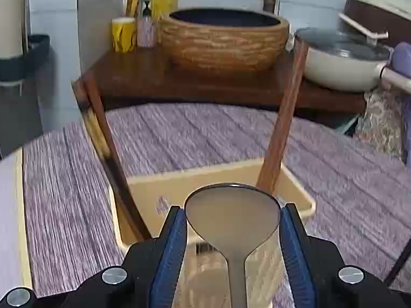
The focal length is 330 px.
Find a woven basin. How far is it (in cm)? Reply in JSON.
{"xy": [228, 38], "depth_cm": 79.2}
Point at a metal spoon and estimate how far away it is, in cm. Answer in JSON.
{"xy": [236, 226], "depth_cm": 14.3}
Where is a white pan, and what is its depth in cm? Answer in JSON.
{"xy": [346, 65], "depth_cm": 79.1}
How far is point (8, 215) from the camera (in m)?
0.366
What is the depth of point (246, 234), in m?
0.140
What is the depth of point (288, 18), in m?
1.185
